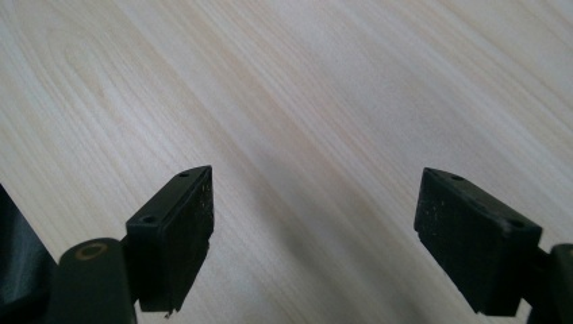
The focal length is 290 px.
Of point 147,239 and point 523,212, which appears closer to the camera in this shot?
point 147,239

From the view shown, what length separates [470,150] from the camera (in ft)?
0.434

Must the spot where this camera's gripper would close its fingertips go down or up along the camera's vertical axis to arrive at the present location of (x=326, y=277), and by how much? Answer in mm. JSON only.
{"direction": "down", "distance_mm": 46}

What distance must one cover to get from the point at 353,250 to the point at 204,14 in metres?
0.138

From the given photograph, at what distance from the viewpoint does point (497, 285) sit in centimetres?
6.5

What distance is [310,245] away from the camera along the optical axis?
136 mm

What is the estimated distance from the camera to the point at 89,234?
14.6cm

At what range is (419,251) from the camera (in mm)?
131

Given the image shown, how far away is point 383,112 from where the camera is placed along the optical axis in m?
0.137

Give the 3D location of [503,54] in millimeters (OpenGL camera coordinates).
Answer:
(100, 49, -134)

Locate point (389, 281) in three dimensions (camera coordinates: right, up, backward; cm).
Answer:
(4.6, -5.4, -13.1)

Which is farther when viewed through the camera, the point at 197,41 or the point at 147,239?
the point at 197,41

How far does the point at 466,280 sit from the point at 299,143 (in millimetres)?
86

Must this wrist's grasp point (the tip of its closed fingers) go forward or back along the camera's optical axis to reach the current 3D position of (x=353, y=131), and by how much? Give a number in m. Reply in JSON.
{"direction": "forward", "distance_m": 0.026}

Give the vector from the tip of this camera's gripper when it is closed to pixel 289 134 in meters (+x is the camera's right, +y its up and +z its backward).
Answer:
(-0.007, 0.020, -0.028)

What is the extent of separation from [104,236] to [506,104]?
201mm

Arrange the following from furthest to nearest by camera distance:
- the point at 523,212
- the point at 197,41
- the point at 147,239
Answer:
the point at 197,41, the point at 523,212, the point at 147,239

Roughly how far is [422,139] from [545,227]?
0.210ft

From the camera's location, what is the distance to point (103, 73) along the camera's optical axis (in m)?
0.153

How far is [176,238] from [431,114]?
4.76 inches

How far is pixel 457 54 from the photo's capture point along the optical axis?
136mm

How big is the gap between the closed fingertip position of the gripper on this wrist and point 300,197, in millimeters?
27

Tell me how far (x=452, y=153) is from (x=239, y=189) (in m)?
0.099

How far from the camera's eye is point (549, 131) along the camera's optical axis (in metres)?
0.130

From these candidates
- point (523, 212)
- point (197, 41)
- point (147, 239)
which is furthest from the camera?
point (197, 41)

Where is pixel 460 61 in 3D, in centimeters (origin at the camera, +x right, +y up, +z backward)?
(8.1, 4.7, -13.6)
